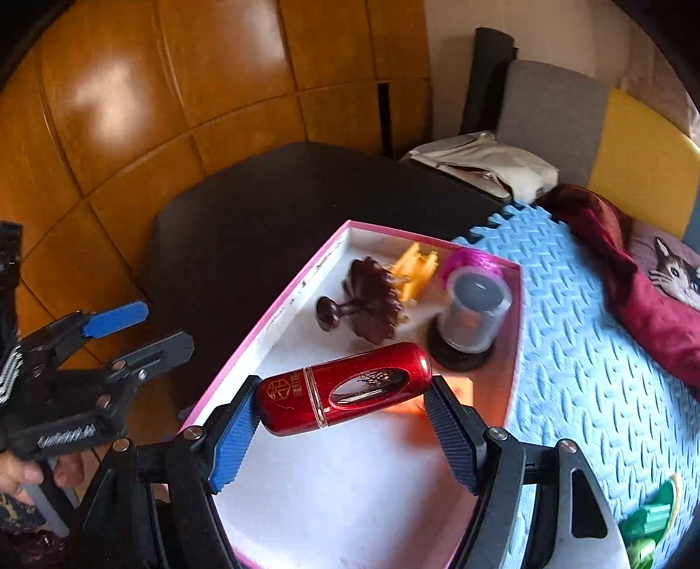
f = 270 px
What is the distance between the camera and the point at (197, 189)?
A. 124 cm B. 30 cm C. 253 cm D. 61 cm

D

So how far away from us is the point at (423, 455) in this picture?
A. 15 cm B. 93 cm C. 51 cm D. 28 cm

A

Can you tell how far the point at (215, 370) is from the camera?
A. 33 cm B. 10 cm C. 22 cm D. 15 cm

C

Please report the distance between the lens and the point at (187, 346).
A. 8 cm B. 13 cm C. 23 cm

B

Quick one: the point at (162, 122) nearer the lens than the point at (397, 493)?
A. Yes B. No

B

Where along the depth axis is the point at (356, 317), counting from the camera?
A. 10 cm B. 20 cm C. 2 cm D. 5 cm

B

